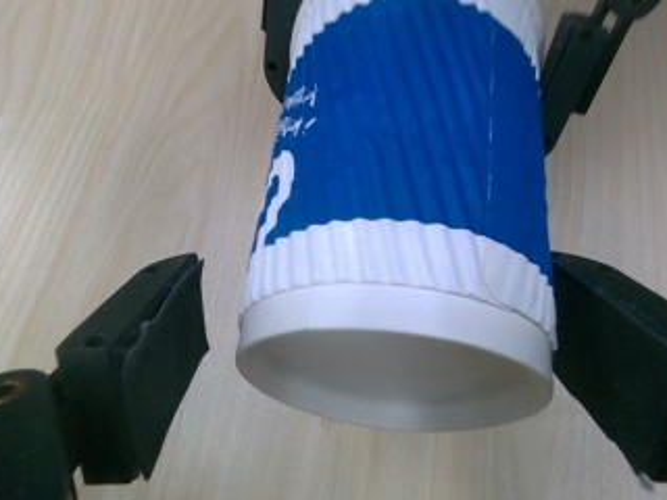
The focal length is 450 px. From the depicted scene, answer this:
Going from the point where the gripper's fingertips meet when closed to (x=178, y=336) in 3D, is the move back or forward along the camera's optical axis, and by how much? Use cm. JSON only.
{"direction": "back", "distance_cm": 3.1}

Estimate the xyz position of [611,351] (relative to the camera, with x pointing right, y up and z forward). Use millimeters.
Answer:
(45, -17, 74)

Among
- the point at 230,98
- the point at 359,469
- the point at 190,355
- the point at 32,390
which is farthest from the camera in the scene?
the point at 230,98

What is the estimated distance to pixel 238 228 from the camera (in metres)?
0.214

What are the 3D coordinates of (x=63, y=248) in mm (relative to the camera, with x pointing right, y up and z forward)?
(-129, 0, 214)

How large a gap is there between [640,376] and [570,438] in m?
0.128

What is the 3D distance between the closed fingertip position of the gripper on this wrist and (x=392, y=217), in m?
0.052

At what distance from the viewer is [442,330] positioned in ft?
0.190

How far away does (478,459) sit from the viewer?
0.174 m

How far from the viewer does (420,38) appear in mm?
72

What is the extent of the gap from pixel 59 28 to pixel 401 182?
0.291 meters

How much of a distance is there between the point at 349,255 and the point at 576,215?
18.3cm

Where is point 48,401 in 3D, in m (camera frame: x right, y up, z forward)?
(-0.038, -0.020, 0.060)

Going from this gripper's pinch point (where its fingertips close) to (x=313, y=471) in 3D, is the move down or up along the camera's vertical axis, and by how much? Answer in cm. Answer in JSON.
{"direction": "down", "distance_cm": 7.9}

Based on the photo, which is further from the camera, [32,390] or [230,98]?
[230,98]

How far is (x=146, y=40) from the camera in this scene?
0.258 m

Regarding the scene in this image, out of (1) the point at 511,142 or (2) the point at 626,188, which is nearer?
(1) the point at 511,142

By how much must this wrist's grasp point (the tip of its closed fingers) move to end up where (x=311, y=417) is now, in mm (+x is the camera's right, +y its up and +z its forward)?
(-17, -60, 68)

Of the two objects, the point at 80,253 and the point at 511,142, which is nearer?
the point at 511,142

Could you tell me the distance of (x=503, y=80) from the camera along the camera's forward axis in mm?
74

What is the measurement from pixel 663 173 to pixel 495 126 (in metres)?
0.197

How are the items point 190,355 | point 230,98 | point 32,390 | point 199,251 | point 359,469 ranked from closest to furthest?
point 32,390
point 190,355
point 359,469
point 199,251
point 230,98

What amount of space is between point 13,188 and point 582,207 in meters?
0.279

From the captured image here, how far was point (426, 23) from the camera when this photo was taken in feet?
0.240

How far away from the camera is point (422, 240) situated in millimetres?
62

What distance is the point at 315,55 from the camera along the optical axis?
77mm

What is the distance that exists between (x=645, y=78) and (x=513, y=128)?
22.1 cm
